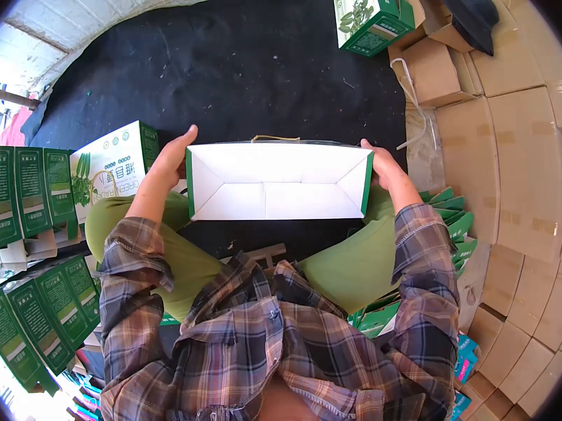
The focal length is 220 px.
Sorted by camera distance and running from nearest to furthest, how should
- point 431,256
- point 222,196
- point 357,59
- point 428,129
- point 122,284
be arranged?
point 122,284 → point 431,256 → point 222,196 → point 357,59 → point 428,129

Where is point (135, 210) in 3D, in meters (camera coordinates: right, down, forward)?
(-0.223, 0.001, 0.276)

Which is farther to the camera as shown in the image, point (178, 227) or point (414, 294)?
point (178, 227)

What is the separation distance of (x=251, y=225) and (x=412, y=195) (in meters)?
0.535

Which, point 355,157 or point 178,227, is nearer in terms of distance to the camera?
point 355,157

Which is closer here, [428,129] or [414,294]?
[414,294]

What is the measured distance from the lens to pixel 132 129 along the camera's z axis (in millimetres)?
500

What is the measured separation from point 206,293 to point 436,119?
1113mm

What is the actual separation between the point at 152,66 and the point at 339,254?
2.946ft

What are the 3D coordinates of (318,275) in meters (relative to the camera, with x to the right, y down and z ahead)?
(0.079, 0.135, 0.432)

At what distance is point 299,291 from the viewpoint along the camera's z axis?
375 mm

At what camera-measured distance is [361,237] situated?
0.413 meters

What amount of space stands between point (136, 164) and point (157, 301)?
449 mm

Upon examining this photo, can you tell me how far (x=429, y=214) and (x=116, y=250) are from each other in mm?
458

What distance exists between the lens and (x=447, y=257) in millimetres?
231

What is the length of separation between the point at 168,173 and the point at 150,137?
0.380m

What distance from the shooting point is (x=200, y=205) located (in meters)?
0.380

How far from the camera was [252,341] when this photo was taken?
0.220 m

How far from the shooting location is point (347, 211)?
0.417m

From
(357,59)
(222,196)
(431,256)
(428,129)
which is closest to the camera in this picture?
(431,256)

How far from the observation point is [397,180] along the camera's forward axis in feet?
1.110

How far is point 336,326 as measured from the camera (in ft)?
0.848

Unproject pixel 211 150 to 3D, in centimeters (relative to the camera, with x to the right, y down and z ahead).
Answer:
(-12.3, -10.6, 35.6)
